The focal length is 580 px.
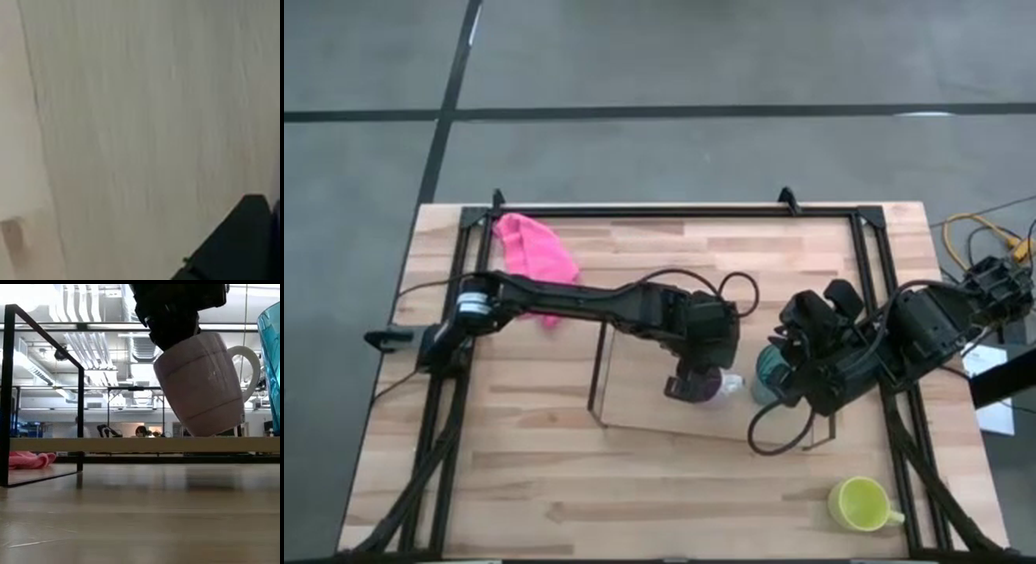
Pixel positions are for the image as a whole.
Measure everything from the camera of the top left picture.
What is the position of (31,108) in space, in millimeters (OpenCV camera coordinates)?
(-47, -14, 264)

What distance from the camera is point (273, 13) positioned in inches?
9.34

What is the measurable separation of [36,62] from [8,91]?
0.018m

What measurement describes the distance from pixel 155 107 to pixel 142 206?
0.140ft

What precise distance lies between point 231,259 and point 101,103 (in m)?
0.184

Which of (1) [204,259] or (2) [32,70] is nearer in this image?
(1) [204,259]

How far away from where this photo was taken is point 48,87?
0.860ft

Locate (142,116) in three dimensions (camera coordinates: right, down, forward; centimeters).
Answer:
(0.2, -1.0, 25.0)

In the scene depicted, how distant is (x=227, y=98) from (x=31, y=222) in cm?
10.1

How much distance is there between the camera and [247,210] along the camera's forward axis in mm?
96

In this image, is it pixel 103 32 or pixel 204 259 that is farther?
pixel 103 32

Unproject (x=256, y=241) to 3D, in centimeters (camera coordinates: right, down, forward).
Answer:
(1.7, 1.5, 8.3)

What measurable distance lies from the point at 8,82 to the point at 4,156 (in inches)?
1.31

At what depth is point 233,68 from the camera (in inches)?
9.46

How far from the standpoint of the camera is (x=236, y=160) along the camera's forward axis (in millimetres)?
236

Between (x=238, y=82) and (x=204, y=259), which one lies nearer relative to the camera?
(x=204, y=259)

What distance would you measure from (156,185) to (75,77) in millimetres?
60

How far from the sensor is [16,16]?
0.881ft

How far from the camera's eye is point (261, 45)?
0.238 meters

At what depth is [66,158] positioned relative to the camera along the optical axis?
0.258m

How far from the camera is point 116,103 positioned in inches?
9.98
